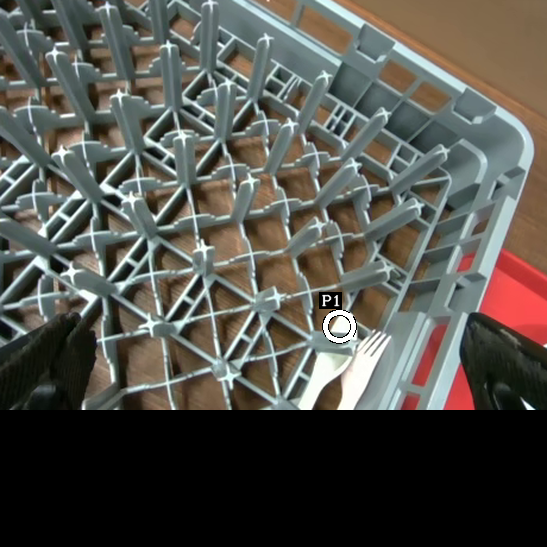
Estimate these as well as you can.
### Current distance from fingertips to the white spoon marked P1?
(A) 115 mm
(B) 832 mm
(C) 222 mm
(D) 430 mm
(C)

